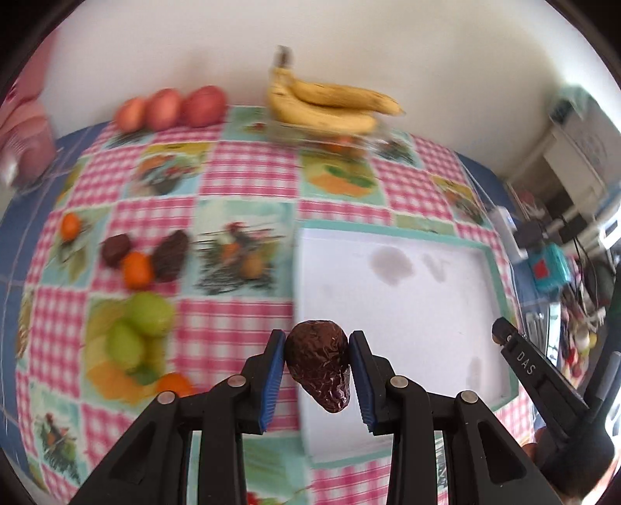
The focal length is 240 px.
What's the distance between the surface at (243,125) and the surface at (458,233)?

39.4 cm.

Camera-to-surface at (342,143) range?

29.5 cm.

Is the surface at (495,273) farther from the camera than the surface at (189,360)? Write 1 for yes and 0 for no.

1

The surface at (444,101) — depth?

35.3 cm.

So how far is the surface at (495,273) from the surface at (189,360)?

40.6 cm.

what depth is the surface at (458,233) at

32.2 cm.

